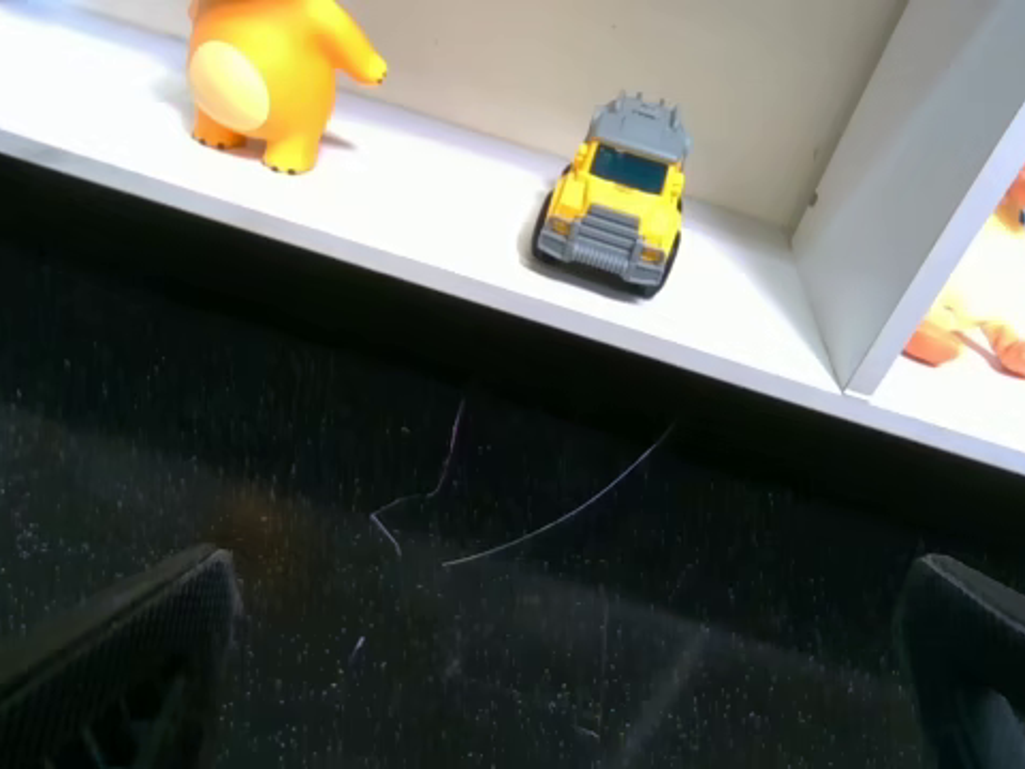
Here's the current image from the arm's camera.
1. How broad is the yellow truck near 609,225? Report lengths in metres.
approximately 0.052 metres
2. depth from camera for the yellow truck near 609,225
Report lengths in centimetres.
approximately 29.2 centimetres
